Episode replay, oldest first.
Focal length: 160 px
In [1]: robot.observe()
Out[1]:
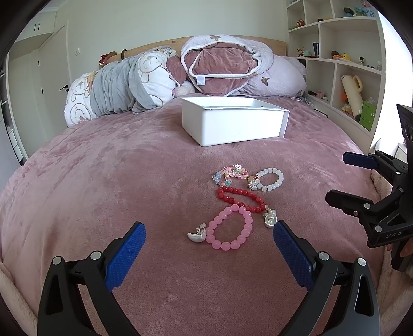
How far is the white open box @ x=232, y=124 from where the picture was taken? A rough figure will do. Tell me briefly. It's about 37 cm away.
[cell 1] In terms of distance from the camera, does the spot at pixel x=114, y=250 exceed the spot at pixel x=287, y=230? no
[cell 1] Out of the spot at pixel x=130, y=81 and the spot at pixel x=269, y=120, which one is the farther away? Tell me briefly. The more distant is the spot at pixel x=130, y=81.
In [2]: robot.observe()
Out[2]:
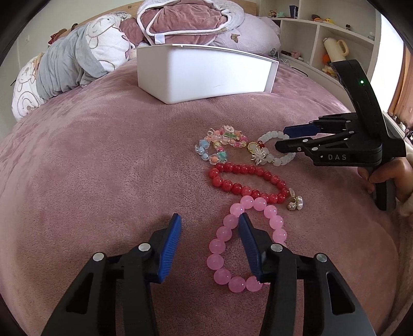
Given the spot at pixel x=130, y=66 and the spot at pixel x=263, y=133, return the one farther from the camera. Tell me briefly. I'd go with the spot at pixel x=130, y=66.
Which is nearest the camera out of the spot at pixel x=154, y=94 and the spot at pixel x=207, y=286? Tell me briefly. The nearer one is the spot at pixel x=207, y=286.
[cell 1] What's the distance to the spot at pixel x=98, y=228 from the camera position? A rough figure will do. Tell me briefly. Roughly 17 cm from the viewpoint.
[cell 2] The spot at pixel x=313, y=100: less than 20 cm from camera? no
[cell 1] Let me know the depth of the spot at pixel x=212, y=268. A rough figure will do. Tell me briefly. Roughly 17 cm.
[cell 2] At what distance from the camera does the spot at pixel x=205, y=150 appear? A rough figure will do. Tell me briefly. 17 cm or so.
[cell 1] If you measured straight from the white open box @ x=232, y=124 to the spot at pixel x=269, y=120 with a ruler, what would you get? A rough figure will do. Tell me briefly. roughly 13 cm
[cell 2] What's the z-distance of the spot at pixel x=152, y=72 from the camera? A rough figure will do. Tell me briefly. I'd say 21 cm.
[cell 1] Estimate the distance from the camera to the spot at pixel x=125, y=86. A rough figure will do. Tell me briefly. The spot at pixel x=125, y=86 sits about 74 cm away.
